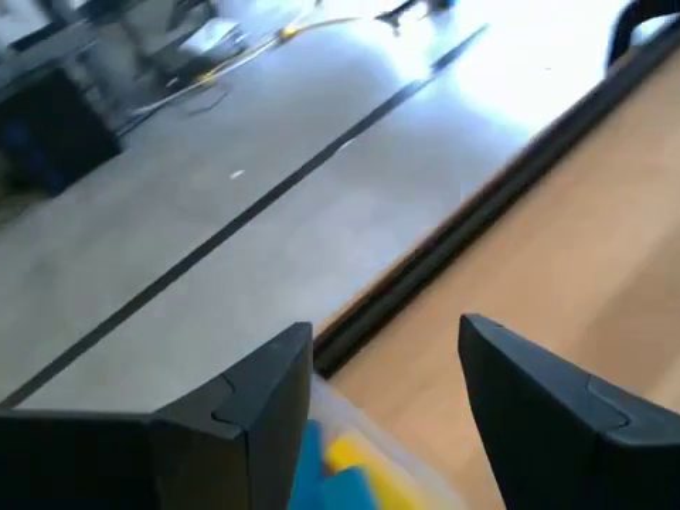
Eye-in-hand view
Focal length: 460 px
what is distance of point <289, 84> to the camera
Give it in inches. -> 95.0
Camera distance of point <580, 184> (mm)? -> 372
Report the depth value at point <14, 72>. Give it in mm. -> 2217
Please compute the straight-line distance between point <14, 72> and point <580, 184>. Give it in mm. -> 2718
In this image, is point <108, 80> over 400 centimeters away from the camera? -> No.
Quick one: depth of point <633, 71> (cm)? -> 42.0
